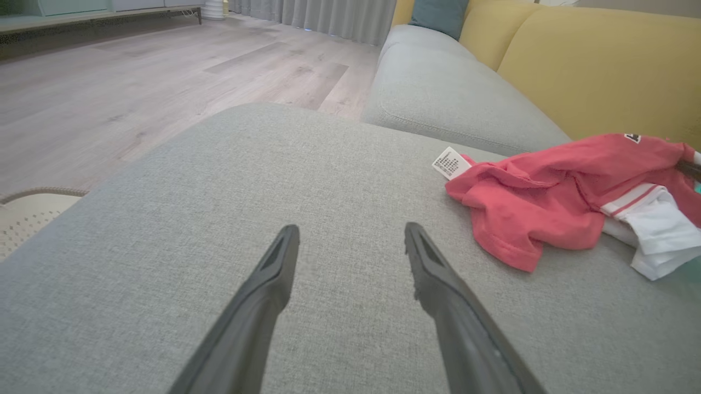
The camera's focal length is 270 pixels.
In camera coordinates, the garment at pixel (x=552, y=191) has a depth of 27 cm.
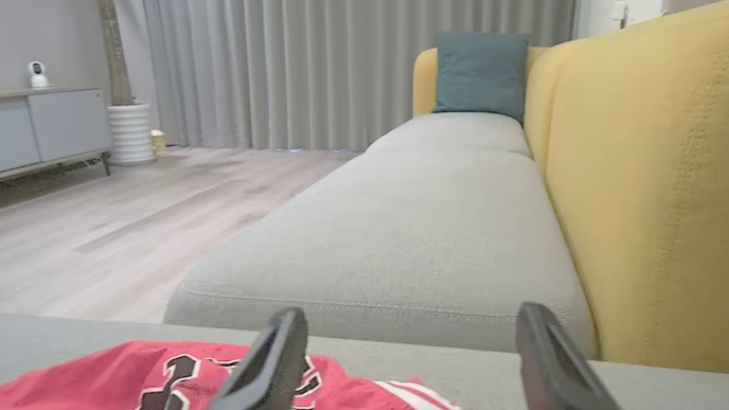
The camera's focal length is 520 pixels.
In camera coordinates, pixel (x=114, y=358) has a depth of 35 cm.
